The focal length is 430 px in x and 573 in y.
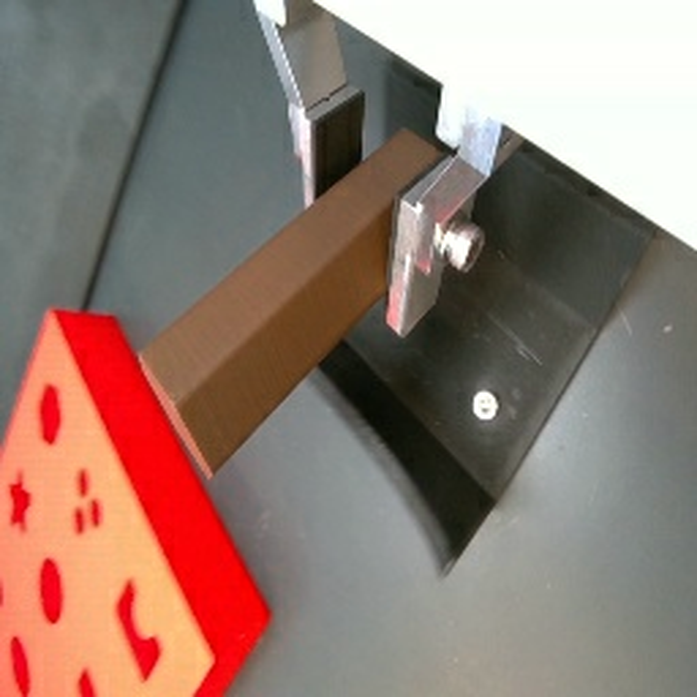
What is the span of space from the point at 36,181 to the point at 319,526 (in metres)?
0.300

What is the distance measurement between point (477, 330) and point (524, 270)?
28 millimetres

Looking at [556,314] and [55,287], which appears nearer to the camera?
[556,314]

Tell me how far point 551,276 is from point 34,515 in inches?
14.54

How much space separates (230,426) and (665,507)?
169mm

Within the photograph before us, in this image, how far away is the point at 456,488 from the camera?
0.577ft

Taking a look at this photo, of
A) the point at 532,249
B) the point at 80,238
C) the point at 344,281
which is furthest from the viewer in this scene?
the point at 80,238

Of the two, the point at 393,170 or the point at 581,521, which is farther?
the point at 581,521

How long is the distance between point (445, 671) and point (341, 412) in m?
0.117

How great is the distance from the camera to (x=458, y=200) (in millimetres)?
114

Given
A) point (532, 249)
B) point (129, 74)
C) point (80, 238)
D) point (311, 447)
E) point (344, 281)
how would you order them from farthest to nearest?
point (80, 238), point (129, 74), point (311, 447), point (532, 249), point (344, 281)

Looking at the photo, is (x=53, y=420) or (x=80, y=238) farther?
(x=80, y=238)

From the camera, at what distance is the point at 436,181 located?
0.379 ft

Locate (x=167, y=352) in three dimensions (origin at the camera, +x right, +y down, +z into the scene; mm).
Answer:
(-44, 0, 108)

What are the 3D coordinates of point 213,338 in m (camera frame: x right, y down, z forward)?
(-0.032, -0.002, 0.109)

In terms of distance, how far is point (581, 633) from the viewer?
0.180 metres

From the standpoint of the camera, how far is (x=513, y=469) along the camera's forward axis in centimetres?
18.9

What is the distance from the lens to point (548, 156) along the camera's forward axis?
0.519 feet

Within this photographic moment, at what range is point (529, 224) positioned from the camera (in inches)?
6.84

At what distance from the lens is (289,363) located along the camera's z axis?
122 mm

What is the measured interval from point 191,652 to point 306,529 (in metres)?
0.078

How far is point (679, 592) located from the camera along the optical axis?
0.164 metres

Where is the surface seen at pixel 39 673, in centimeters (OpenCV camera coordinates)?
(-22.0, 17.7, 31.0)
